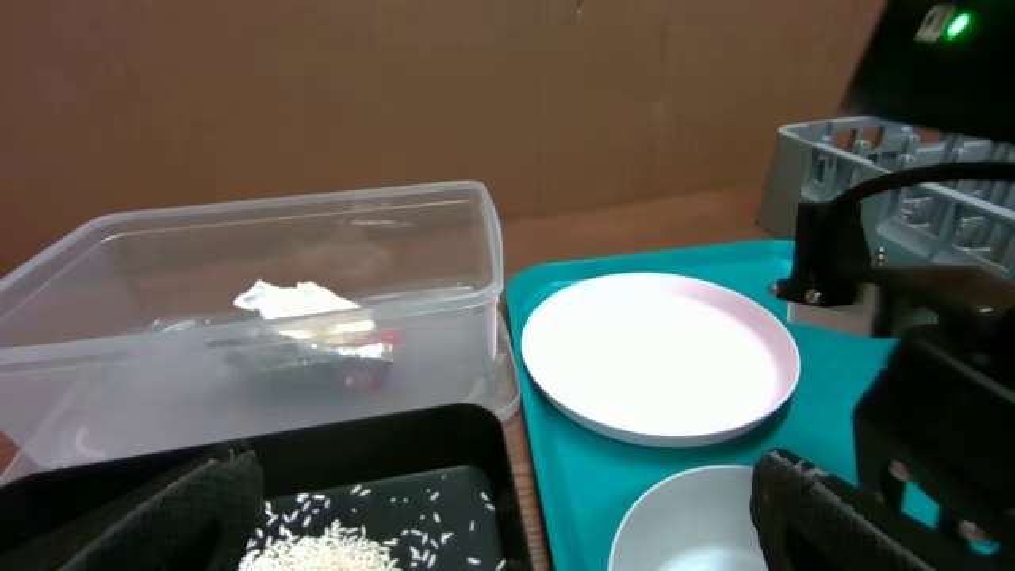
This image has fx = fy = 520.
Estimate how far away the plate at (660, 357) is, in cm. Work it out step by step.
True span ≈ 18.1 cm
Opposite edges: (524, 360), (798, 360)
Span in the image = 798 - 524 = 274 px
Distance = focal length * true span / span in the image = 520 * 18.1 / 274 = 34.4 cm
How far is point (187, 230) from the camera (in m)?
0.415
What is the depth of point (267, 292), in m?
0.401
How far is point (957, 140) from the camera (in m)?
0.557
